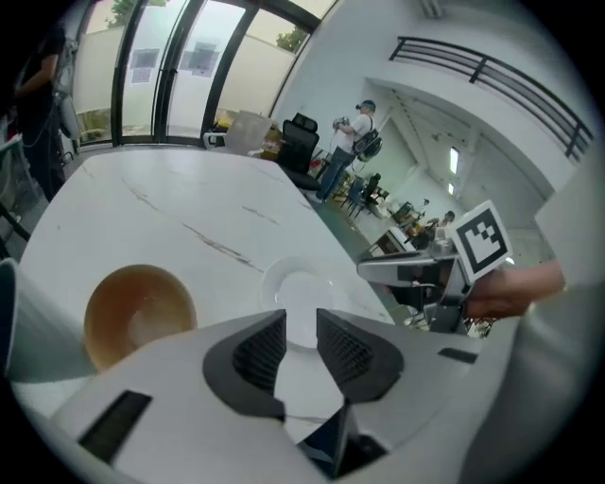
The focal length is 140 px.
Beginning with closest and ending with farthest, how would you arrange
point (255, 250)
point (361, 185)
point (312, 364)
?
point (312, 364), point (255, 250), point (361, 185)

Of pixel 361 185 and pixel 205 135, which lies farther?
pixel 361 185

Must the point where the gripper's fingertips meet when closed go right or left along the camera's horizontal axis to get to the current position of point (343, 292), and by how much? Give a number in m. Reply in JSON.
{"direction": "right", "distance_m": 0.074}

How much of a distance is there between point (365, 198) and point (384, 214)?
1.132 meters

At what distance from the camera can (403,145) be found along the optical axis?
328.3 centimetres

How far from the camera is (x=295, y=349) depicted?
0.511ft

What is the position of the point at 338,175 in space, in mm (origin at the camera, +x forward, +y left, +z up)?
(2008, -575, 991)

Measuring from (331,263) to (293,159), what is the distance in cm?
170.2

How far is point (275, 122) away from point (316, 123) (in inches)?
27.46

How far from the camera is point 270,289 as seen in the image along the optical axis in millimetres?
200

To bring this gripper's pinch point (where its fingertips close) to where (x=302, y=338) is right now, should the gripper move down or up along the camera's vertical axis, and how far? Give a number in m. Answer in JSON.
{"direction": "down", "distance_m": 0.079}

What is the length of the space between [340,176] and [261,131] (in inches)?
51.15

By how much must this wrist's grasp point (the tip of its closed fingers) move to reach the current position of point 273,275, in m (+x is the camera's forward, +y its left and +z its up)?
(0.106, 0.050, -0.001)

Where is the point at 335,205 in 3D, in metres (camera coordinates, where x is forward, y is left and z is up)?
(3.065, -0.759, 0.780)

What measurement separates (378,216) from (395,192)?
5.882 feet

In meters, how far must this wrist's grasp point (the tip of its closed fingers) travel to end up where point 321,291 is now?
0.136

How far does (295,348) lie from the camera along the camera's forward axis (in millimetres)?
157

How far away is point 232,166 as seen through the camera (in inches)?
14.92

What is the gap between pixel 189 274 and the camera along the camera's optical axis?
0.157 m

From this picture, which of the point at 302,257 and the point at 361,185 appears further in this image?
the point at 361,185

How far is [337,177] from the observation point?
6.608 feet

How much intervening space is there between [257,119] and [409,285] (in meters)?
1.819

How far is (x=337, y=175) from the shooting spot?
1999mm

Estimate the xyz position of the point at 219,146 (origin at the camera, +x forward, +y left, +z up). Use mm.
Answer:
(1312, 915, 1061)

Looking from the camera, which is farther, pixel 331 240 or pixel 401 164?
pixel 401 164

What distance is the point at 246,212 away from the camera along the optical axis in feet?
0.927

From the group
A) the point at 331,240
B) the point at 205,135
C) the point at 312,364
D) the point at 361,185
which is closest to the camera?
the point at 312,364
